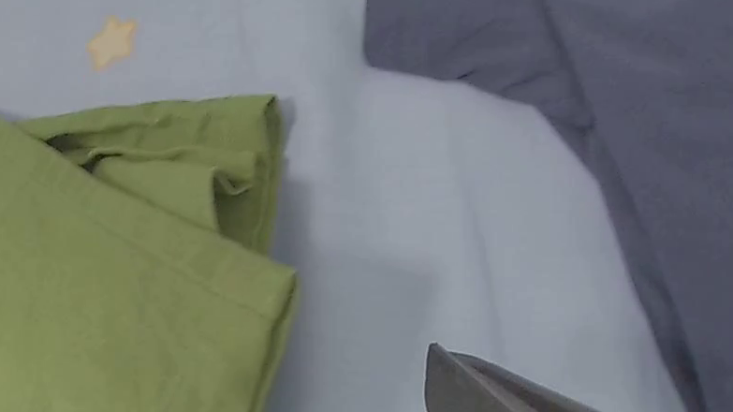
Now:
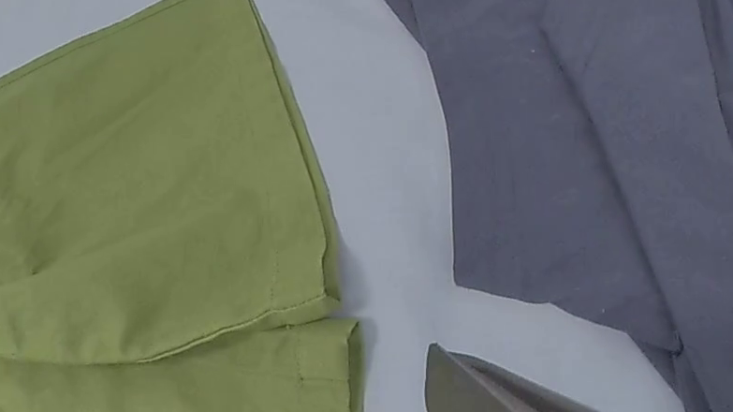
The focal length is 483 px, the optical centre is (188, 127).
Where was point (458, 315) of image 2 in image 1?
[366, 95]
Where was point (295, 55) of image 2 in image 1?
out of view
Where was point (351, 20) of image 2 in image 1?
out of view
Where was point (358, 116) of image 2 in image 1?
out of view
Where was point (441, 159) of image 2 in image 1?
out of view
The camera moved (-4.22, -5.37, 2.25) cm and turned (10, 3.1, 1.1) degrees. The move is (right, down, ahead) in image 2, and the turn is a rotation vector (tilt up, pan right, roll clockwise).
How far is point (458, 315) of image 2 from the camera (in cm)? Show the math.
Same point in image 1: (366, 95)
Lens distortion: too large to triangulate
Depth ≈ 16.1 cm
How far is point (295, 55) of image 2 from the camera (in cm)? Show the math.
Same point in image 1: out of view, so can't triangulate
Depth ≈ 27.4 cm
